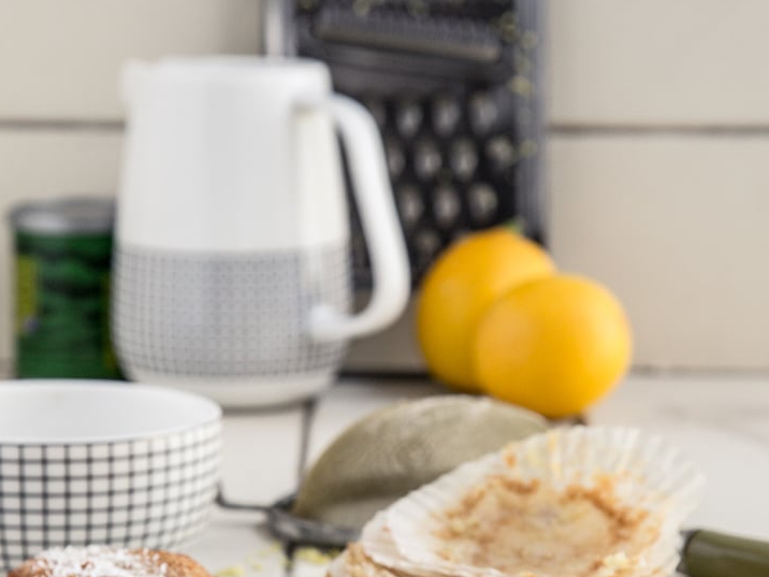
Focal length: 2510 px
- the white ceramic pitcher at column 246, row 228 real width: 127 mm
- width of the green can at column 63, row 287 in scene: 44 mm
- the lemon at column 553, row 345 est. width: 69 mm
